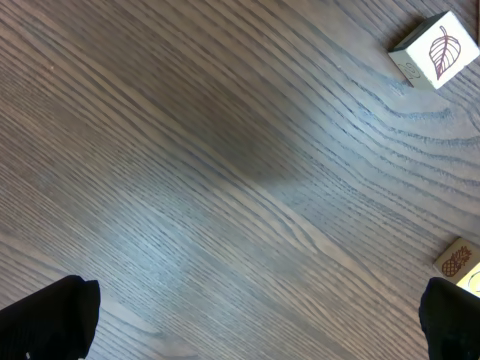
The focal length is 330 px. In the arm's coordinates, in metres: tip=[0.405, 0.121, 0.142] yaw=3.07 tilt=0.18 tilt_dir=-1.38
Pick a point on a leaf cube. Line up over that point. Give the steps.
Leaf cube: at (435, 52)
Going straight down, the gripper lands at: (255, 172)
Error right in the picture ≈ 0.098 m
Error up in the picture ≈ 0.079 m
Picture right, in the arm's axes = (cos(yaw), sin(yaw)) = (cos(3.07), sin(3.07)) = (-0.997, 0.072)
Picture up, in the arm's axes = (-sin(yaw), cos(yaw)) = (-0.072, -0.997)
Move = error right × picture right + error up × picture up = 0.098 × (-0.997, 0.072) + 0.079 × (-0.072, -0.997) = (-0.103, -0.072) m
Goal = tip + move = (0.405, 0.121) + (-0.103, -0.072) = (0.302, 0.049) m
Length of the move = √((-0.103)² + (-0.072)²) = 0.126 m
Already lined up (within 0.02 m)? 0.126 ≥ 0.02, so no
